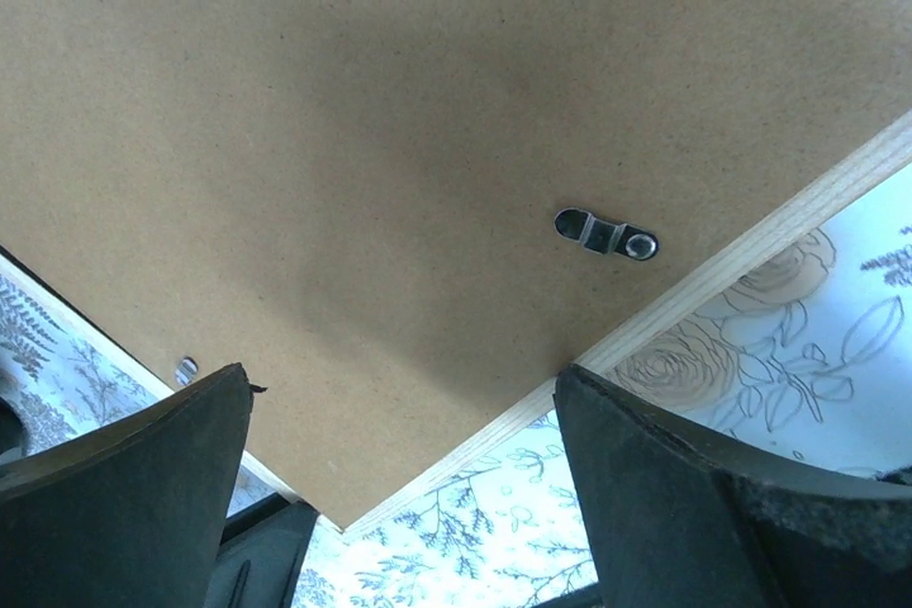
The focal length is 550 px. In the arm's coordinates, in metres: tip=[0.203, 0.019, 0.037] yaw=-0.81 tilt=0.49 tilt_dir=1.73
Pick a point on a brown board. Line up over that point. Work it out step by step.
Brown board: at (275, 174)
Where the gripper would land: (433, 330)
Gap right in the image ~ -0.051 m
Gap up in the image ~ 0.042 m
Image right, in the arm's axes = (cos(yaw), sin(yaw)) = (cos(-0.81), sin(-0.81)) = (0.689, -0.724)
Image up, in the arm's axes = (-sin(yaw), cos(yaw)) = (0.724, 0.689)
Move = gap right * image right + gap up * image up = -0.051 * (0.689, -0.724) + 0.042 * (0.724, 0.689) = (-0.005, 0.066) m
Goal = tip + move = (0.203, 0.019) + (-0.005, 0.066) = (0.198, 0.085) m
Distance to move = sqrt((-0.005)**2 + 0.066**2) = 0.066 m
Lined up before the move (within 0.02 m)? 0.066 >= 0.02, so no
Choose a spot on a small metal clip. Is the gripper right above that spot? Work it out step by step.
Small metal clip: at (603, 237)
Where the gripper would land: (433, 330)
Gap right in the image ~ 0.043 m
Gap up in the image ~ 0.039 m
Image right, in the arm's axes = (cos(yaw), sin(yaw)) = (cos(-0.81), sin(-0.81)) = (0.689, -0.724)
Image up, in the arm's axes = (-sin(yaw), cos(yaw)) = (0.724, 0.689)
Move = gap right * image right + gap up * image up = 0.043 * (0.689, -0.724) + 0.039 * (0.724, 0.689) = (0.058, -0.004) m
Goal = tip + move = (0.203, 0.019) + (0.058, -0.004) = (0.261, 0.015) m
Distance to move = sqrt(0.058**2 + (-0.004)**2) = 0.058 m
Lined up (within 0.02 m)? 0.058 >= 0.02, so no
